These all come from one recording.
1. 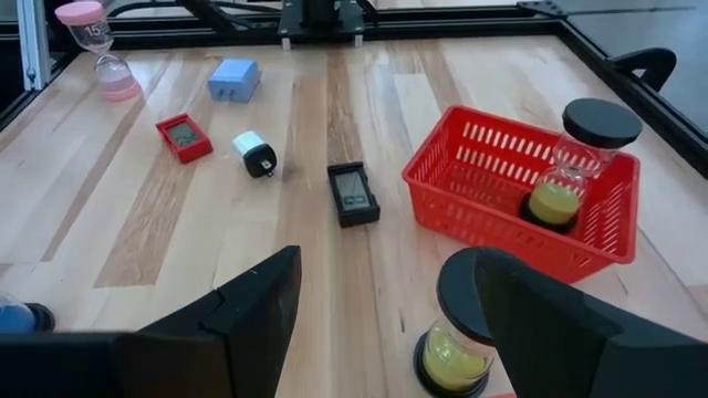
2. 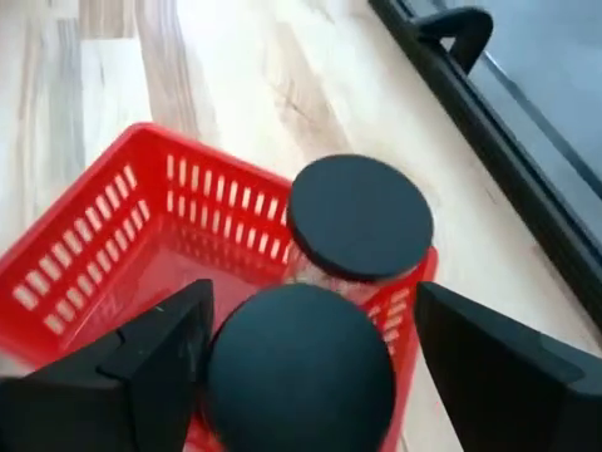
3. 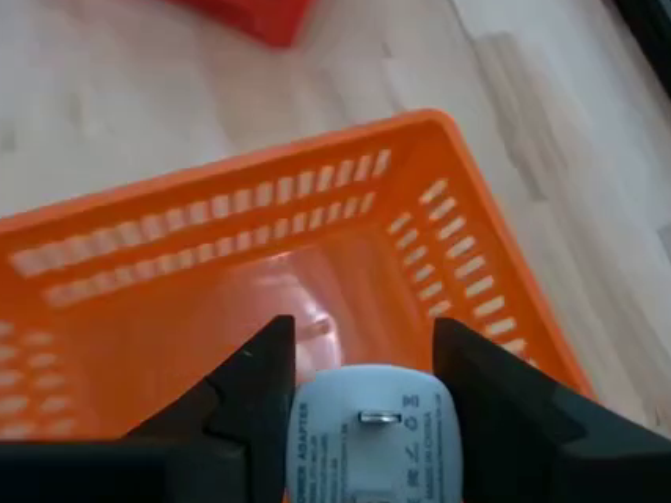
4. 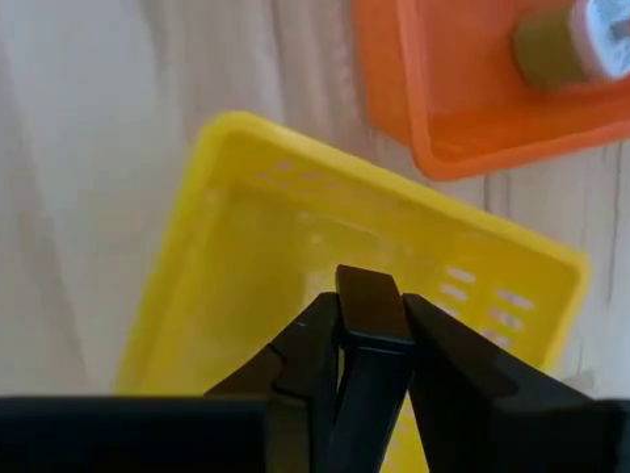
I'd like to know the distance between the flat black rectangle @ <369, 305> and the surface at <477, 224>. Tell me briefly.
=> Roughly 3.5 centimeters in a straight line.
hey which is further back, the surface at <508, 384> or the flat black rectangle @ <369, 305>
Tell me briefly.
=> The flat black rectangle @ <369, 305> is further away.
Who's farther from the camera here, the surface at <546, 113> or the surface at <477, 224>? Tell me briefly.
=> I'd go with the surface at <546, 113>.
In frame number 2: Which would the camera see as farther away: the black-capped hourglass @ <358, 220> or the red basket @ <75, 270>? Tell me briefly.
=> The red basket, by depth.
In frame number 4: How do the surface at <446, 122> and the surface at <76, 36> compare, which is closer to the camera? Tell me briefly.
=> Looks like the surface at <76, 36>.
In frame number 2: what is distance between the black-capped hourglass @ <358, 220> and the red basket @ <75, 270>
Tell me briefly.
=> ~13.1 centimeters
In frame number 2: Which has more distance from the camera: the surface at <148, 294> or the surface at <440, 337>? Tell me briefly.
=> I think the surface at <148, 294>.
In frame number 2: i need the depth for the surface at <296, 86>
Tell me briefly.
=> Roughly 32.0 centimeters from the viewpoint.
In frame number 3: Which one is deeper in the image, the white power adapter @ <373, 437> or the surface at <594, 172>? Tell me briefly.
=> The surface at <594, 172> is the farther one.
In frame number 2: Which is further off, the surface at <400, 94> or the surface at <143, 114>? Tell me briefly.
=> The surface at <400, 94>, it's more distant.
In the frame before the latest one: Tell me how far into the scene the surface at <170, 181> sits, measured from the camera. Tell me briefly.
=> 13.7 centimeters.
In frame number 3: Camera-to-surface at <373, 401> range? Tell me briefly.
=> Its depth is about 8.3 centimeters.
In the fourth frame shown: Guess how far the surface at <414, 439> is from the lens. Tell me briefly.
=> Close to 16.1 centimeters.
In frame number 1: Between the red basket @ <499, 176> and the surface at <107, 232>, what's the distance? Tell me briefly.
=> They're about 35.1 centimeters apart.
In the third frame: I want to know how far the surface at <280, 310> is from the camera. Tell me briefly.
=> Estimated at 18.8 centimeters.
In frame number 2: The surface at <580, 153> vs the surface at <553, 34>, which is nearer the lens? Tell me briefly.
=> The surface at <580, 153>.
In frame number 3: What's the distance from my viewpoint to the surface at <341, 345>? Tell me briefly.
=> The depth is 18.9 centimeters.
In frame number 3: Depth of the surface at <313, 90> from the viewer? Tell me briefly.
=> Roughly 22.7 centimeters from the viewpoint.
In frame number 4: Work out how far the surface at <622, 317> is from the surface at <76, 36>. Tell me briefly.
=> The distance is about 25.7 centimeters.
